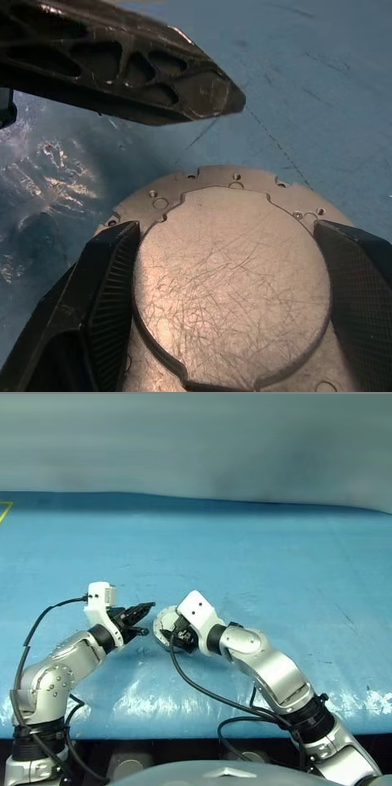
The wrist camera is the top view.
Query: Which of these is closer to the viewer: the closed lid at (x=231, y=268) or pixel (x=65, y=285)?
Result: Pixel (x=65, y=285)
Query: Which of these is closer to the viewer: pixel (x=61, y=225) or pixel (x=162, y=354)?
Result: Pixel (x=162, y=354)
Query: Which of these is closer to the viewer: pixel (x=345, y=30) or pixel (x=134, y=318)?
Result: Pixel (x=134, y=318)
